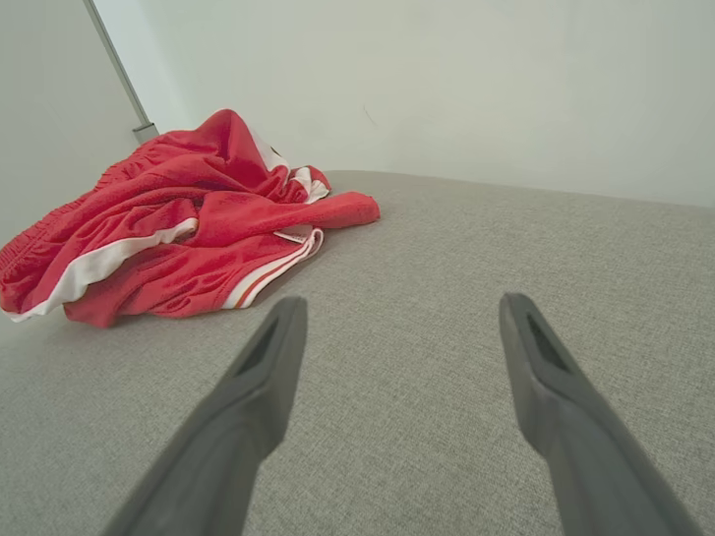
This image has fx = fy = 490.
Which of the spot at (618, 313) or the spot at (427, 232) is the shorter distance from the camera?
[a] the spot at (618, 313) [b] the spot at (427, 232)
[a]
I need to know: is the spot at (638, 156) over 70 cm from the camera?
[a] Yes [b] No
[b]
Say which is more distant from the camera: the spot at (620, 469) or the spot at (643, 78).
[a] the spot at (620, 469) [b] the spot at (643, 78)
[b]
What's the 3D distance the spot at (643, 78) to the spot at (427, 232)?
[a] 195 cm [b] 102 cm [c] 54 cm [d] 28 cm
[d]
